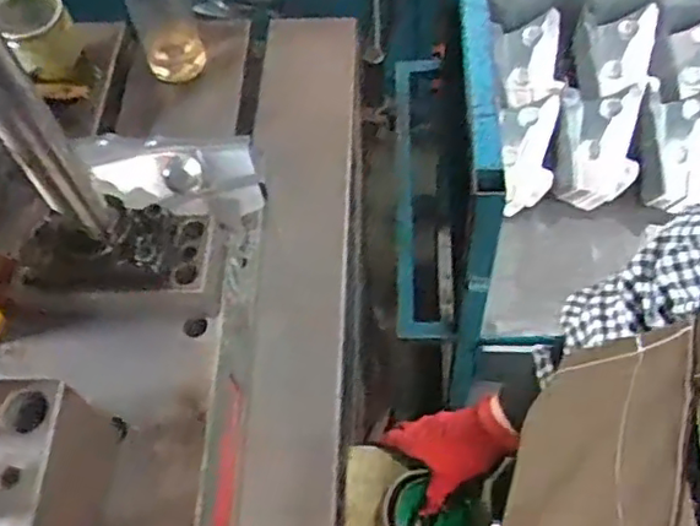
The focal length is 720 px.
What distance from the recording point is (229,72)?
0.921m

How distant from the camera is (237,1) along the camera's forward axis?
1917mm

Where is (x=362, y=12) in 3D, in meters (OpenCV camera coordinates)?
(0.035, -0.715, 2.064)

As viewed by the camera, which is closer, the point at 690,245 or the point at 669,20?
the point at 690,245

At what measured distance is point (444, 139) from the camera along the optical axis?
1779 millimetres

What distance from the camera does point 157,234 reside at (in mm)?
536

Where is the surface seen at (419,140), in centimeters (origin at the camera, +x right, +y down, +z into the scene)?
(17.3, -30.2, 177.1)

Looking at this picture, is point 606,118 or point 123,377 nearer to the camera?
point 123,377

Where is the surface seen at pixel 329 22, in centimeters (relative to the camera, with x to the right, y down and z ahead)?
(-2.6, -30.2, 90.9)

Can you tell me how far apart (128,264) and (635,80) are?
3.605 feet

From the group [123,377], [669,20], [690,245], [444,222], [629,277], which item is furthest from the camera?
[444,222]

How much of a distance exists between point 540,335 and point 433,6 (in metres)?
0.686

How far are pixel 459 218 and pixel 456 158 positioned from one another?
0.224 metres

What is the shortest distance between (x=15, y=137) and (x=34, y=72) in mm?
442

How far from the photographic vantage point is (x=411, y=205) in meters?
1.953

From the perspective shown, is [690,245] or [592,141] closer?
[690,245]

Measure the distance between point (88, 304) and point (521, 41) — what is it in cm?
106.8

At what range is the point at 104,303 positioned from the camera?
22.71 inches

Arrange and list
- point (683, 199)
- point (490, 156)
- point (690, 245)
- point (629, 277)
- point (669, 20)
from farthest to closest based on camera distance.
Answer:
point (669, 20) → point (683, 199) → point (490, 156) → point (629, 277) → point (690, 245)

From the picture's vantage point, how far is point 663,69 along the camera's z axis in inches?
52.23

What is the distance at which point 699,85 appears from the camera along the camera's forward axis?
1.306m

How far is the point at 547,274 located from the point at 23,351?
896 mm

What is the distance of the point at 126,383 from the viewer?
56.8 centimetres
